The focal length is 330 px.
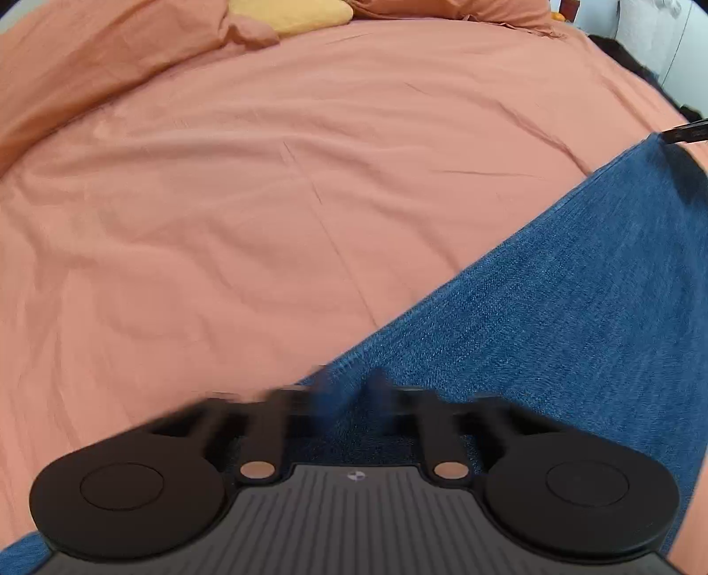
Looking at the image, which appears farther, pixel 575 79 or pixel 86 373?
pixel 575 79

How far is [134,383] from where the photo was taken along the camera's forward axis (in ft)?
0.512

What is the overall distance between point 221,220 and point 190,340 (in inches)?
3.42

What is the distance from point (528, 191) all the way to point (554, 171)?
0.178 feet

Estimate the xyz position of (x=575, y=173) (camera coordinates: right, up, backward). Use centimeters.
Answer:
(20.5, 11.6, -23.6)

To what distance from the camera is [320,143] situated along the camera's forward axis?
0.242 m

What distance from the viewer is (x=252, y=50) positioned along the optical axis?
0.384 meters

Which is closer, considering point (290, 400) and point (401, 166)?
point (290, 400)

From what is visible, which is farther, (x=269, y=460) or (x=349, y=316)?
(x=349, y=316)

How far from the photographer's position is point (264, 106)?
0.911 feet

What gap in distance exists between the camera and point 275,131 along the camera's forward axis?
0.832ft

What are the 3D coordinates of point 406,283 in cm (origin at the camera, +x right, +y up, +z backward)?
(2.9, 0.8, -18.0)

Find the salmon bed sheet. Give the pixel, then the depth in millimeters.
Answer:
[221,200], 217 millimeters

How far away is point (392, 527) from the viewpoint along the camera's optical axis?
0.144 feet

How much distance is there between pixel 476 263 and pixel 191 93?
39.0cm

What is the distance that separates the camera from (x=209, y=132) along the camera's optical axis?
0.857 ft

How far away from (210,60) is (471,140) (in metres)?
0.417

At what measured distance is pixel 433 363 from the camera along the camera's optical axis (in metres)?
0.148
